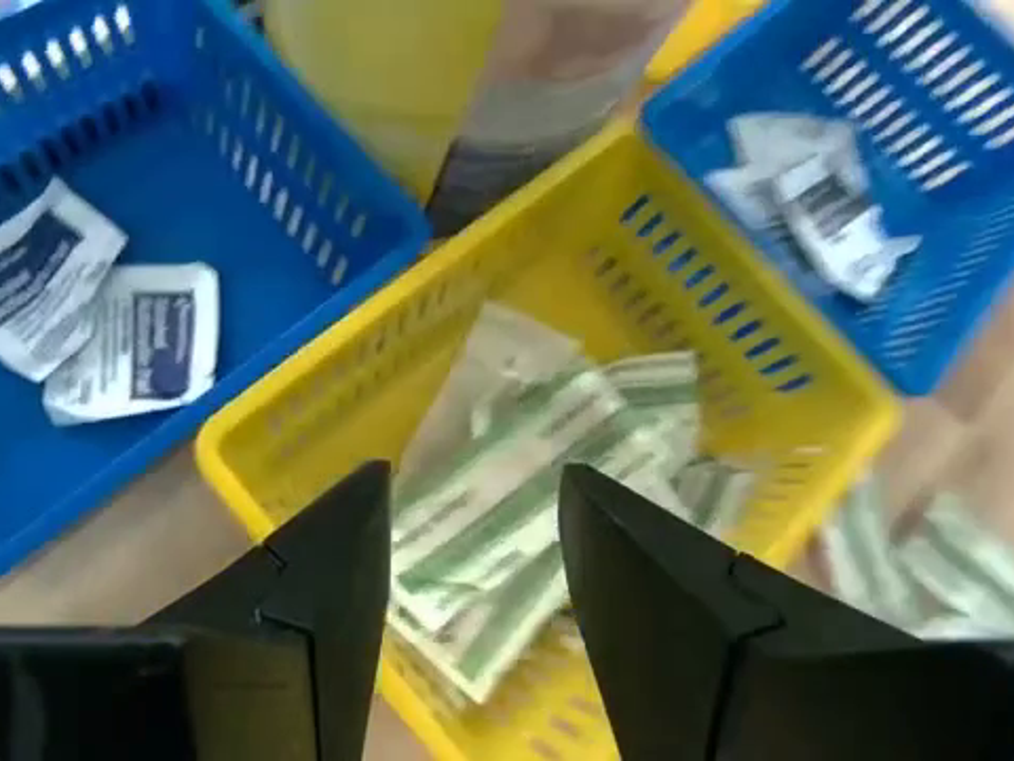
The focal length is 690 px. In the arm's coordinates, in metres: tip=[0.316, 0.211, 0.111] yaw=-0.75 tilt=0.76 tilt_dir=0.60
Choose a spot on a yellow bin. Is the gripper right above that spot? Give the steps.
Yellow bin: at (607, 252)
Spot straight below the gripper: (403, 565)
Error right in the picture: about 0.067 m
Error up in the picture: about 0.101 m
Picture right, in the arm's axes = (cos(yaw), sin(yaw)) = (cos(-0.75), sin(-0.75)) = (0.732, -0.682)
Picture up, in the arm's axes = (-sin(yaw), cos(yaw)) = (0.682, 0.732)
Move = error right * picture right + error up * picture up = 0.067 * (0.732, -0.682) + 0.101 * (0.682, 0.732) = (0.118, 0.028) m
Goal = tip + move = (0.316, 0.211) + (0.118, 0.028) = (0.434, 0.239) m
Length of the move = sqrt(0.118^2 + 0.028^2) = 0.121 m
Lined up (within 0.02 m)? 0.121 >= 0.02, so no
